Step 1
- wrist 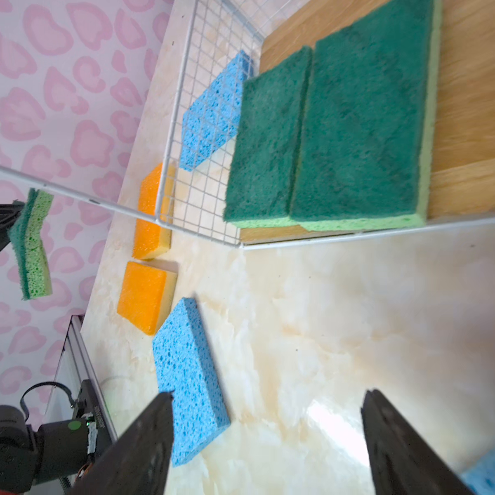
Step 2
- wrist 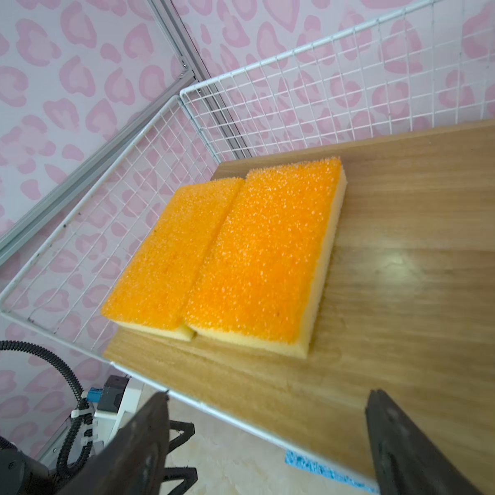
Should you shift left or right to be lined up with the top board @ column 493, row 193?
right
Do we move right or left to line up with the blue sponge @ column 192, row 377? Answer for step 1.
left
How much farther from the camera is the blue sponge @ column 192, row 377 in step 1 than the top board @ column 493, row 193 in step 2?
10.4 cm
